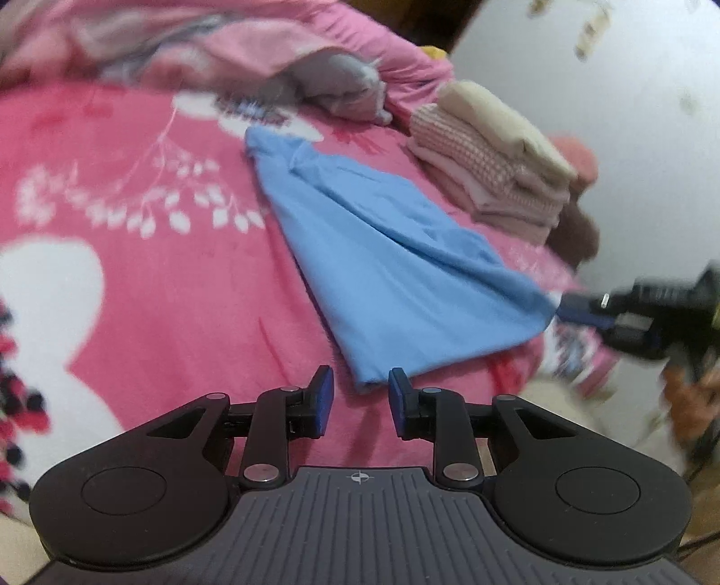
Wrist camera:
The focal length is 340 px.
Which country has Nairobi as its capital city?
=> Nairobi is the capital city of Kenya.
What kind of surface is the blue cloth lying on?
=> It is lying on a pink patterned fabric surface that looks like a bed cover.
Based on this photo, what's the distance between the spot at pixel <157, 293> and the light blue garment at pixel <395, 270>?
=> About 159 millimetres
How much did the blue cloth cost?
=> I can't tell the price of the blue cloth from the photo.
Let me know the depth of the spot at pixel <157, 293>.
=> About 156 millimetres
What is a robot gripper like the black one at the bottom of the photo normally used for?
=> It is normally used for grasping and moving objects.
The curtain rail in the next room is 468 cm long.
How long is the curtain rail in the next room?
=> The curtain rail in the next room is 468 cm long.
